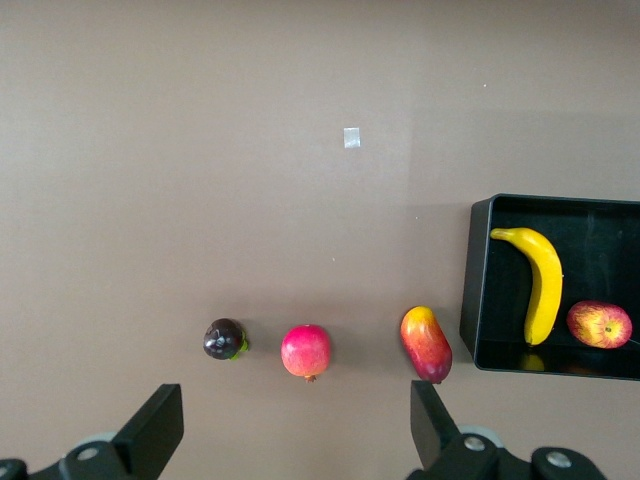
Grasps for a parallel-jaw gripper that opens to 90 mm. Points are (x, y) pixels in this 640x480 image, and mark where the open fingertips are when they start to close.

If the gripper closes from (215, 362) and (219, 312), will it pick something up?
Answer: Yes

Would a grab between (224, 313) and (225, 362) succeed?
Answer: Yes

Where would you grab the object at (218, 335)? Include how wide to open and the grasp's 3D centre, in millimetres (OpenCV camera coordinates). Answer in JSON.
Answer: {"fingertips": [[205, 322], [245, 354]], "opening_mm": 80, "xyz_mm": [-151, 145, 598]}

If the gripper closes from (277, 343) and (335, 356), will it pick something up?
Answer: Yes

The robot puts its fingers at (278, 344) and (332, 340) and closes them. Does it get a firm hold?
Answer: Yes

